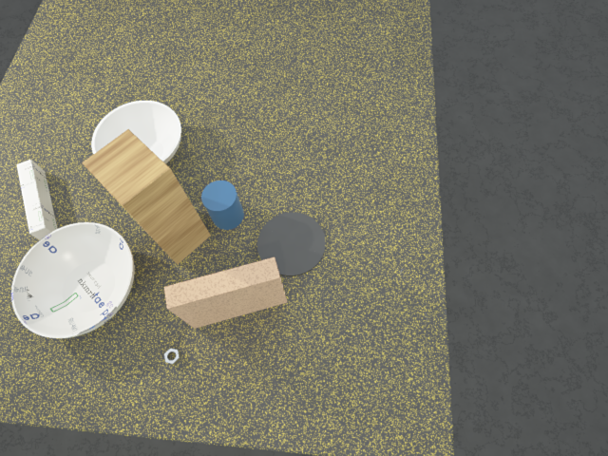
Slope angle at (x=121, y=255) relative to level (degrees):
40
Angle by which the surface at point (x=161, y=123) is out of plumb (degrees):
45
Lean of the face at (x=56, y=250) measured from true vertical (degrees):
44
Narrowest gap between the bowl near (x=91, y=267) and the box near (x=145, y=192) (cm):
2.6
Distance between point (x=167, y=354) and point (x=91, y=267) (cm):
16.4
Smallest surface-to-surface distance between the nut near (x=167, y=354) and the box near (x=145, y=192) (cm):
10.9
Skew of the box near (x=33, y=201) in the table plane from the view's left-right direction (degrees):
65
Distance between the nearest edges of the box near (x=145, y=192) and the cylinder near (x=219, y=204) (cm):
1.4
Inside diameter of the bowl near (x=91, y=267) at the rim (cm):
14.1
